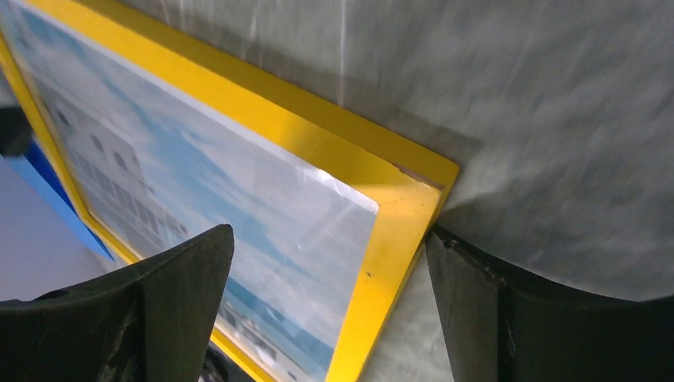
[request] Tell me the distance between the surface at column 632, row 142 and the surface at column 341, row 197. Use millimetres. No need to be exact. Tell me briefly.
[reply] Somewhere around 110 millimetres.
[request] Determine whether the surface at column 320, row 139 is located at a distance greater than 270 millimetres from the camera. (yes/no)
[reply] no
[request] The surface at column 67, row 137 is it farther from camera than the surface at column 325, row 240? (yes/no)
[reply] yes
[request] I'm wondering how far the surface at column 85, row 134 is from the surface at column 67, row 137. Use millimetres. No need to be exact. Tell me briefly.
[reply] Straight line: 61 millimetres.
